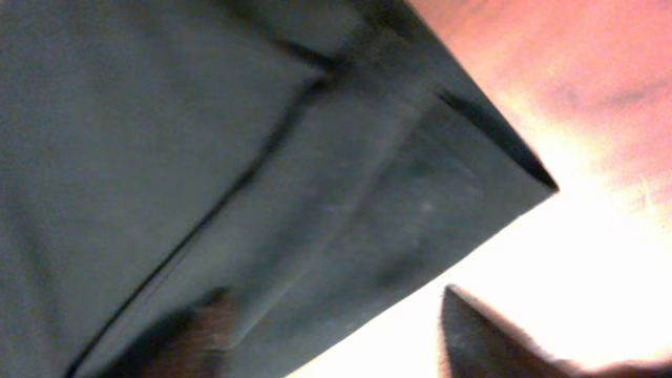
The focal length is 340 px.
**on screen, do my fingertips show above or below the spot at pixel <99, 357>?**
above

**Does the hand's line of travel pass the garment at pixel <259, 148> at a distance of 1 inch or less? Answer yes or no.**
no

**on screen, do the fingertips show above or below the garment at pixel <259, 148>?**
below

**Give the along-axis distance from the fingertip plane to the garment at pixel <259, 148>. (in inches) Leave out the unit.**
4.1

